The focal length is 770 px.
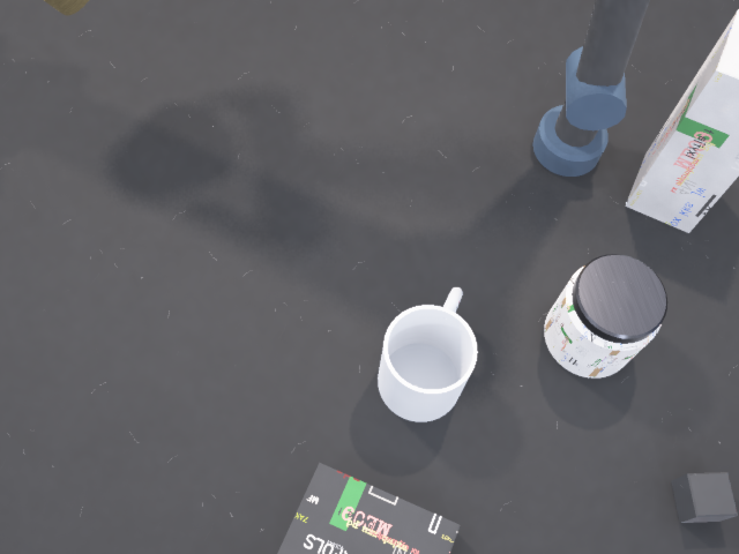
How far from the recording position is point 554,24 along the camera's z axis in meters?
0.872

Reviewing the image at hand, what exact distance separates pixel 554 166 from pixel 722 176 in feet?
0.525

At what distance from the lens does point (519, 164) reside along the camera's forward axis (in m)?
0.786

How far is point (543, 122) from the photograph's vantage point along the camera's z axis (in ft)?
2.523

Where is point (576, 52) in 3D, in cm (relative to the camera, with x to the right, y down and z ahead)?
(19.1, -20.7, 70.4)

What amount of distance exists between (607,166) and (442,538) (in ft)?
1.373

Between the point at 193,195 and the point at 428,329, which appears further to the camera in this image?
the point at 193,195

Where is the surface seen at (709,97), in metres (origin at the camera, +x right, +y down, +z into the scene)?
(0.273, -0.144, 0.611)

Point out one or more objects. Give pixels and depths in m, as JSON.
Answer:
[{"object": "mug", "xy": [426, 360], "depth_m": 0.685}, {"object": "box", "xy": [723, 119], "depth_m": 0.622}, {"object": "block", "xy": [703, 498], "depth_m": 0.613}, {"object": "jar", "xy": [605, 315], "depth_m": 0.610}]

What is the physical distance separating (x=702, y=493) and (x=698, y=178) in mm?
277

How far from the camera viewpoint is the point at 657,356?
701 mm

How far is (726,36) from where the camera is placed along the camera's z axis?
24.06 inches

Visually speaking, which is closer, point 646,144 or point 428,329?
point 428,329

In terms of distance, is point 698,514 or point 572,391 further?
point 572,391

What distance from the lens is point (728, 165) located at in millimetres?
661

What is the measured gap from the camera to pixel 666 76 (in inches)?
33.34

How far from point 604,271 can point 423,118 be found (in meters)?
0.278

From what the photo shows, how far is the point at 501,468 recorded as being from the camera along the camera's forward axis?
651 mm
